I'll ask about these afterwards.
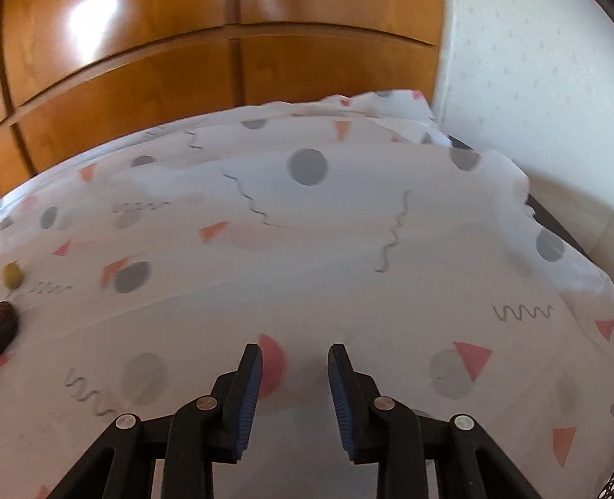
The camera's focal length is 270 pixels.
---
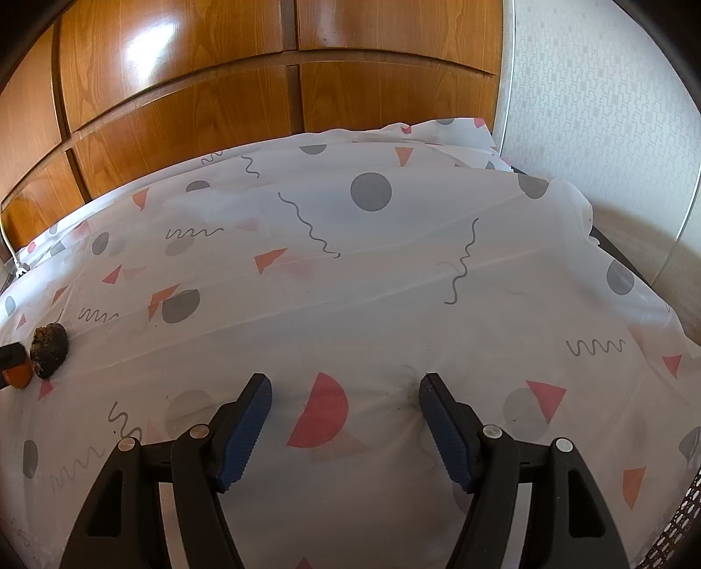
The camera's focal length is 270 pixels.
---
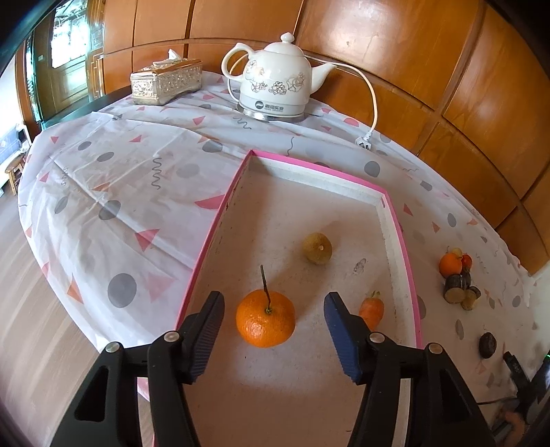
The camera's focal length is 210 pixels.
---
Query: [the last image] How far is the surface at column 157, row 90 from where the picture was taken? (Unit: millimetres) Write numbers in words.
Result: three hundred thirty-seven millimetres
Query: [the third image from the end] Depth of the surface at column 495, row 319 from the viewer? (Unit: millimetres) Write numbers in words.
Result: one hundred forty-two millimetres
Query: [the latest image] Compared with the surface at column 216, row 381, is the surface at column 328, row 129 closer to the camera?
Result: no
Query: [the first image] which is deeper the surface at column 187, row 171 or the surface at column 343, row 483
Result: the surface at column 187, row 171
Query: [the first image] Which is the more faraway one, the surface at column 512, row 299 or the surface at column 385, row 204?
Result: the surface at column 385, row 204
